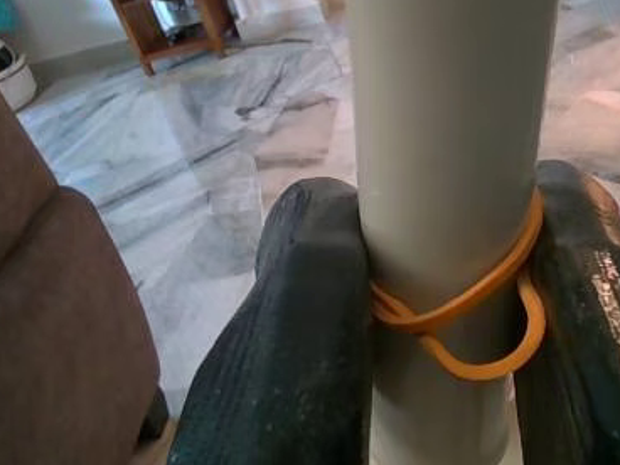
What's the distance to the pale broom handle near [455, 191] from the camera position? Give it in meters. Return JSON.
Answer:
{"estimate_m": 0.068}
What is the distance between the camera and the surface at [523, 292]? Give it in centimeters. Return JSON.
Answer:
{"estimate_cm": 7.2}
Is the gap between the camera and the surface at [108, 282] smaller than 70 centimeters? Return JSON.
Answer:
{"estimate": false}
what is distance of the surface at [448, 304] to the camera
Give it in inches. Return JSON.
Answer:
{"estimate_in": 2.9}
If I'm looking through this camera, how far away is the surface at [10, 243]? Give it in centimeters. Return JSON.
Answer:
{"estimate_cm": 87.3}
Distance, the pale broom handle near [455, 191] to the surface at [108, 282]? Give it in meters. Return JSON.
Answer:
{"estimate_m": 0.959}
